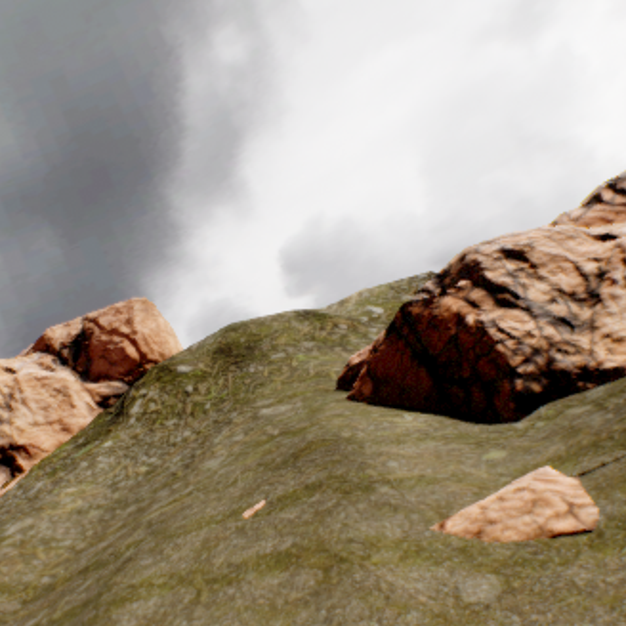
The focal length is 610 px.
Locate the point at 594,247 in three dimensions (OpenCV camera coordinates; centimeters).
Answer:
(982, -217, 2336)

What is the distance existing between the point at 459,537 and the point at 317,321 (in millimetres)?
31592

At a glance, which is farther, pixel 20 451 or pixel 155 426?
pixel 20 451

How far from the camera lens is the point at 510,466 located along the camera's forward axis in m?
15.1

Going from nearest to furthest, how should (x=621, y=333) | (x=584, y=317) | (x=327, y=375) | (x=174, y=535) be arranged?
(x=174, y=535) < (x=621, y=333) < (x=584, y=317) < (x=327, y=375)

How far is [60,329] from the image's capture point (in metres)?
50.9

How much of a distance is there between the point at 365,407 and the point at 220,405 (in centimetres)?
1379

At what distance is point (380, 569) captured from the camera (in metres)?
11.5

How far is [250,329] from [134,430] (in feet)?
40.1

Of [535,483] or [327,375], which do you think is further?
[327,375]

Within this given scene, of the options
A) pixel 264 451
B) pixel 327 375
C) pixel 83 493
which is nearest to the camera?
pixel 264 451

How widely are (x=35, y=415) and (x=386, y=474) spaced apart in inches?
1437

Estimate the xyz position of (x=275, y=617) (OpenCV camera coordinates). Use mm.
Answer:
(-736, 5702, 10926)

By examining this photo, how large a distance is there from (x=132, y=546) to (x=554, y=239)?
1852cm

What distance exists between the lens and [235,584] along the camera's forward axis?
1260cm

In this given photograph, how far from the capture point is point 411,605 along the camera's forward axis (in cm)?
1037

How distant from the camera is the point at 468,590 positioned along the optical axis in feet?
34.7

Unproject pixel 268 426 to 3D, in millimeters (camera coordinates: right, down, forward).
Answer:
(-2134, 5175, 26710)

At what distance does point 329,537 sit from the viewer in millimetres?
13225

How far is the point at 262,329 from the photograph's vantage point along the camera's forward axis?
4437 centimetres

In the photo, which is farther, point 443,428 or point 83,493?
point 83,493

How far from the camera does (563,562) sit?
10.6 metres

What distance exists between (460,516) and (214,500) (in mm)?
9064
